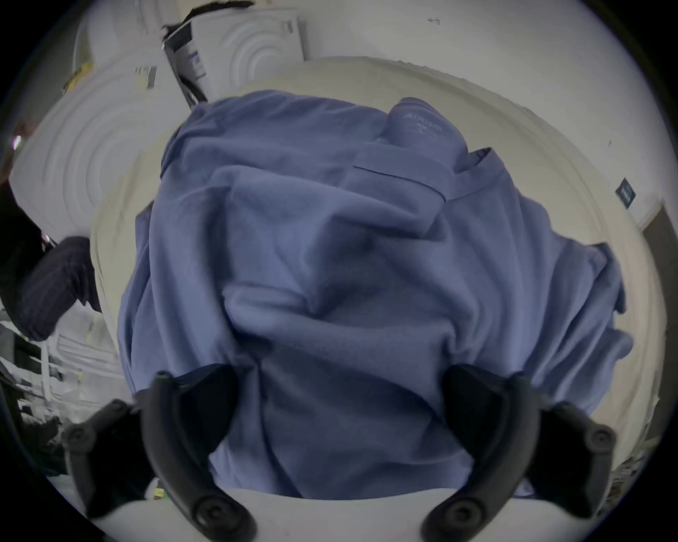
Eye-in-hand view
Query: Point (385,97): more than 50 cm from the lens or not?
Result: no
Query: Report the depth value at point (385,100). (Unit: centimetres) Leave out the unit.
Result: 26.0
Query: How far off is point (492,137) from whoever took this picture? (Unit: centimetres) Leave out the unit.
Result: 23.0
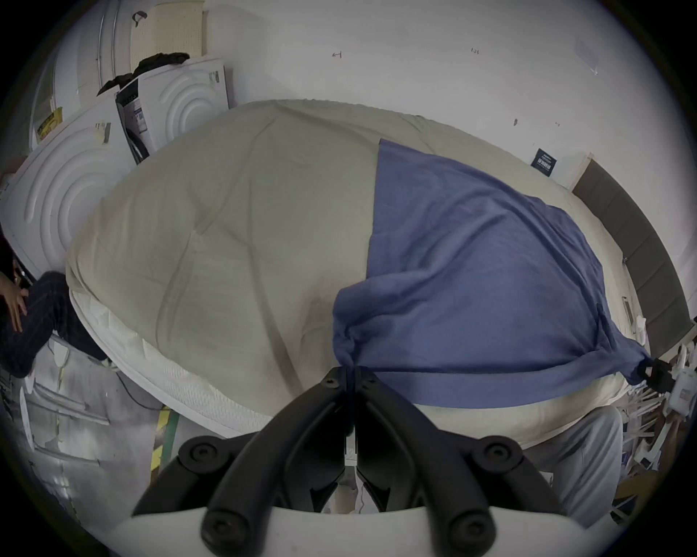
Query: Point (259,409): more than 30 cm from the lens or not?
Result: no
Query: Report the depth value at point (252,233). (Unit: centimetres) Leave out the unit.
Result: 22.2
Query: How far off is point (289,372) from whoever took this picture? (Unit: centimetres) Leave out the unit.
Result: 15.1
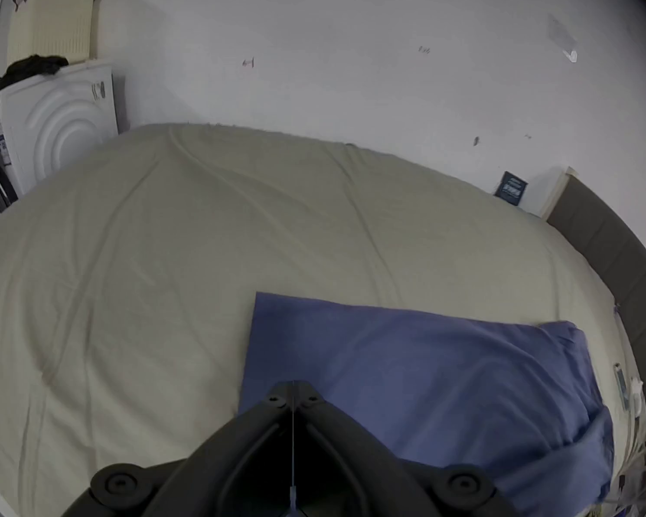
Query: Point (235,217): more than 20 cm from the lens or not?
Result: yes
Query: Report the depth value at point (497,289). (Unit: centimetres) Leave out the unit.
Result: 37.8
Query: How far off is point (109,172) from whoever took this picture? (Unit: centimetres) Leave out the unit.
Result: 40.7
